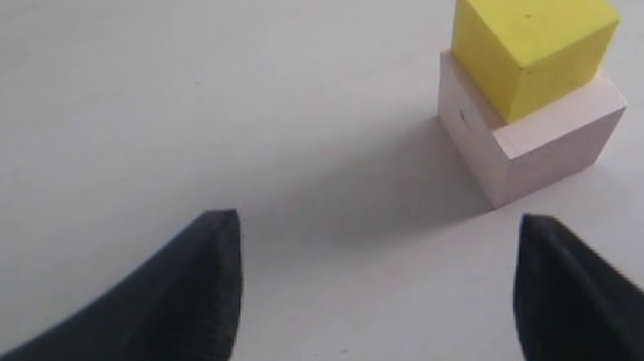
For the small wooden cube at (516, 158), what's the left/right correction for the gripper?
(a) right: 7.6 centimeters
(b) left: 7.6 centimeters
(a) right: 7.6 centimeters
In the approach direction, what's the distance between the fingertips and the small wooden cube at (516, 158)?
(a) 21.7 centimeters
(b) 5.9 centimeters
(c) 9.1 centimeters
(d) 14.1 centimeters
(a) 21.7 centimeters
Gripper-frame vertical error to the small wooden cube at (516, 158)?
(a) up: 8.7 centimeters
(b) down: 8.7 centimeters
(b) down: 8.7 centimeters
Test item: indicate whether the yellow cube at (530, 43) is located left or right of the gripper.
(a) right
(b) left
(a) right
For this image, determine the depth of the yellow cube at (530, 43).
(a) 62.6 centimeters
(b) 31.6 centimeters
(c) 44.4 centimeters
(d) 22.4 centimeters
(b) 31.6 centimeters
